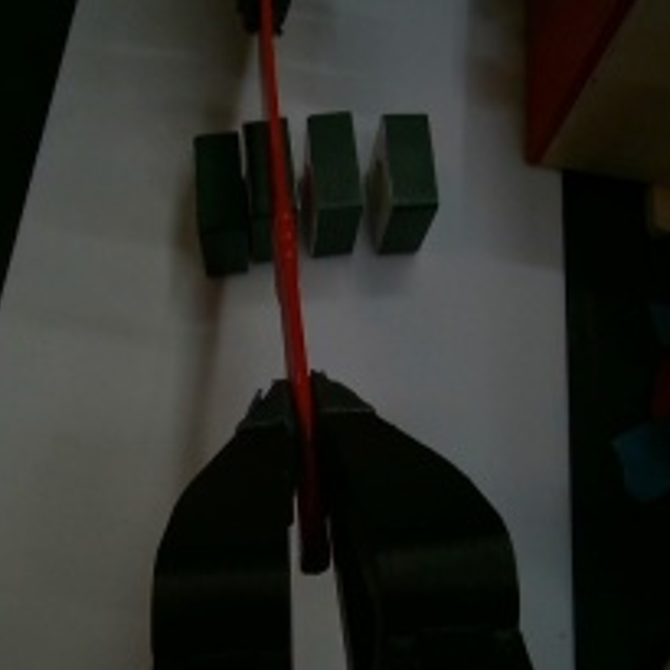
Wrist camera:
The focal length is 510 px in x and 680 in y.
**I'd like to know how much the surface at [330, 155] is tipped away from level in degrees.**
5

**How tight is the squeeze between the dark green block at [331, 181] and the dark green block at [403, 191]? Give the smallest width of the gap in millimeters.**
10

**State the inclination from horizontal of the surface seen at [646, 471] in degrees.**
1

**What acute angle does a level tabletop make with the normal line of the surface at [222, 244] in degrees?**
0

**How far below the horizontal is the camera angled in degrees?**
69

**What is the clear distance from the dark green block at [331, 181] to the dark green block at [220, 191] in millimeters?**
27

